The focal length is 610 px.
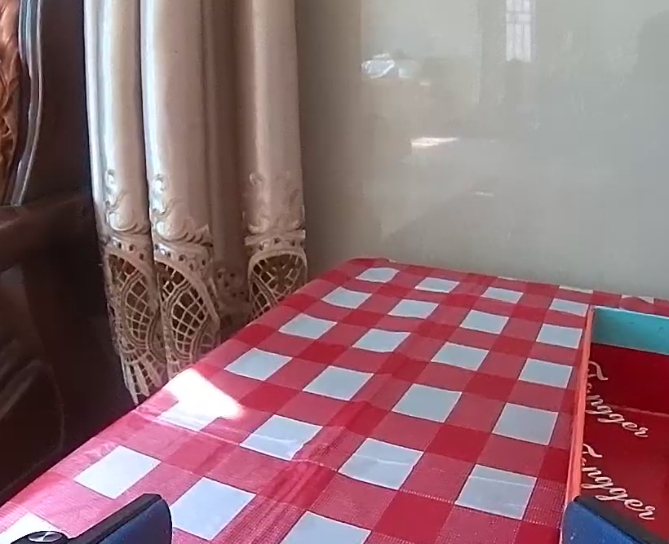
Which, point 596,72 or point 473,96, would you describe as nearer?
point 596,72

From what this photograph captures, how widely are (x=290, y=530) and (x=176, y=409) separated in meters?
0.12

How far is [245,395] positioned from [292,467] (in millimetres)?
77

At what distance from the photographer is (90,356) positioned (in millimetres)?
665

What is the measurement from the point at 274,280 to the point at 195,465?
1.118 ft

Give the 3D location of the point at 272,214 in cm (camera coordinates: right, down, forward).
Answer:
(-6.1, -5.7, 59.4)

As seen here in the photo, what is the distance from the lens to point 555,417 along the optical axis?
0.31 m

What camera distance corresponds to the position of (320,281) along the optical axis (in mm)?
527

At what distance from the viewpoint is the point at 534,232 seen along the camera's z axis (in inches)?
22.07

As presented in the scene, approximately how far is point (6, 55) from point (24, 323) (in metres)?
0.31

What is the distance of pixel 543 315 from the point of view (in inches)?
17.87

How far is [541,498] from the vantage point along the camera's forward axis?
0.806 ft

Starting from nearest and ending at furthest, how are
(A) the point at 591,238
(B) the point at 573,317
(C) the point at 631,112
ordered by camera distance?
(B) the point at 573,317 → (C) the point at 631,112 → (A) the point at 591,238

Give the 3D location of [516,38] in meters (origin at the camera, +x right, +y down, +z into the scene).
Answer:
(0.164, -0.221, 0.522)

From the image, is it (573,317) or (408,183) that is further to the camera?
(408,183)

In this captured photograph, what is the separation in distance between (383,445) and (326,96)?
0.42 metres

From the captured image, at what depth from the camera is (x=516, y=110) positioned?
0.54 m

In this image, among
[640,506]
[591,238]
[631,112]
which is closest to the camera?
[640,506]

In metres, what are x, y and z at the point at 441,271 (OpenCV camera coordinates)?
(0.097, -0.001, 0.552)

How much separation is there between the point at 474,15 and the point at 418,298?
10.91 inches

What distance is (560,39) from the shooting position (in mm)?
505

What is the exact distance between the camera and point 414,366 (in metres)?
0.37

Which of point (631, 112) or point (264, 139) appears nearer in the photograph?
point (631, 112)
